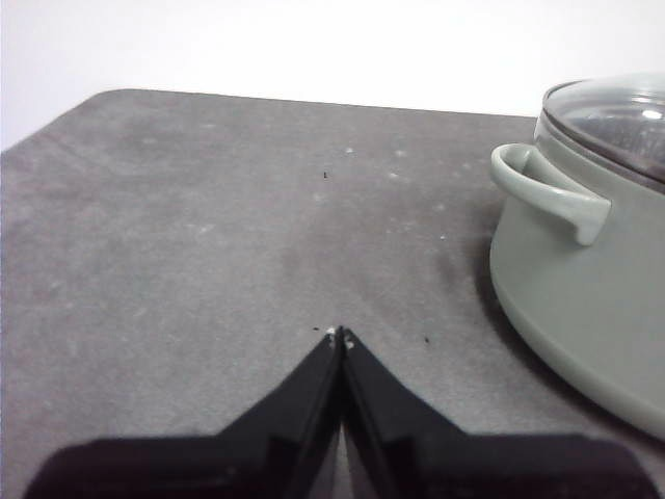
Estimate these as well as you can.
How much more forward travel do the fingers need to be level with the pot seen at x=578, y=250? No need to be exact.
0.11 meters.
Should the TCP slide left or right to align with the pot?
Right.
